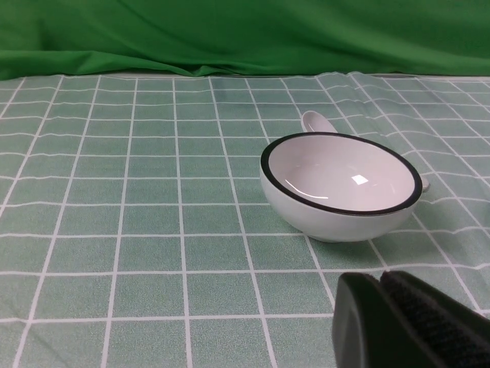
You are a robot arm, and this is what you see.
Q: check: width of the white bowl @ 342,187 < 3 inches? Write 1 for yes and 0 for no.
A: 0
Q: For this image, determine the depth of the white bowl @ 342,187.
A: Maybe 0.364 metres.
